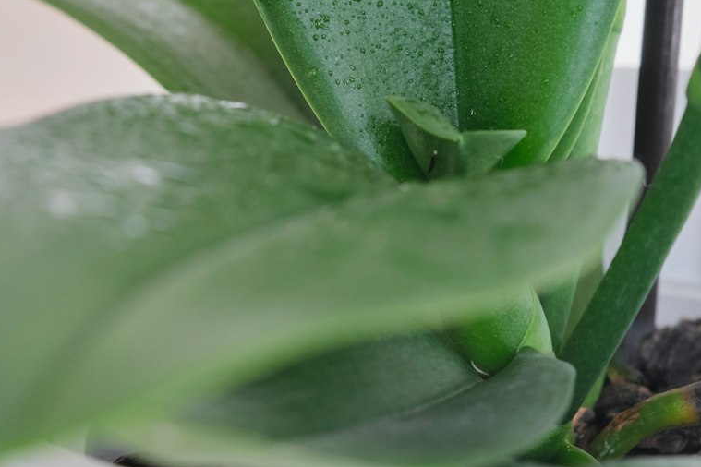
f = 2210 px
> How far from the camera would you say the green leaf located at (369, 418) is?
around 299 millimeters
